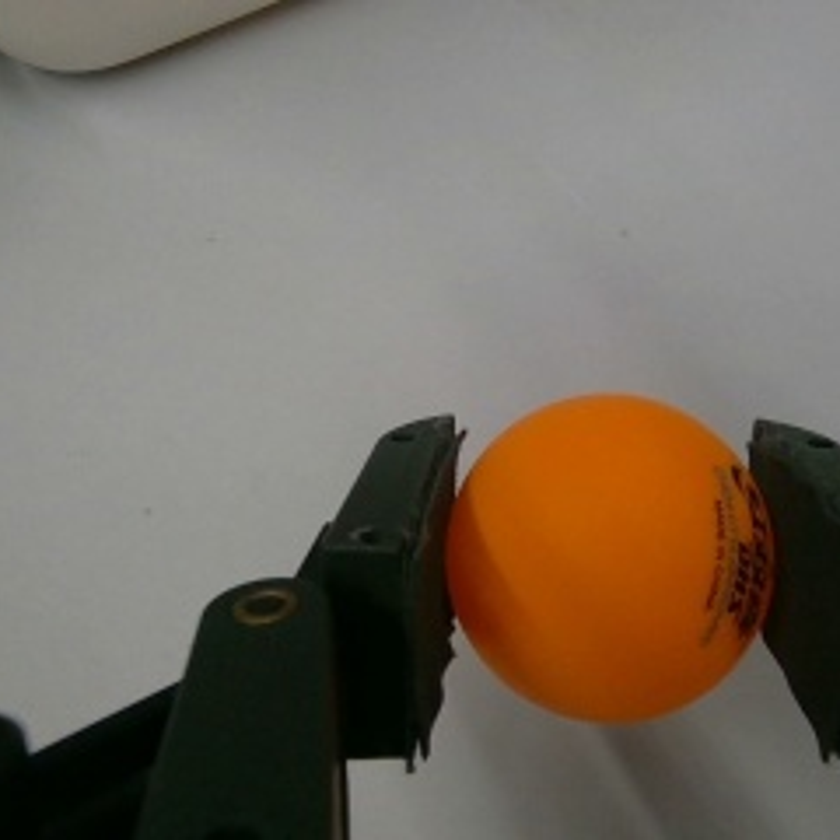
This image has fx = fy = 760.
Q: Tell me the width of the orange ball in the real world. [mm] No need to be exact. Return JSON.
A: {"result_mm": 32}
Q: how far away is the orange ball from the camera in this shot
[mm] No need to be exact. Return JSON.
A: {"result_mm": 69}
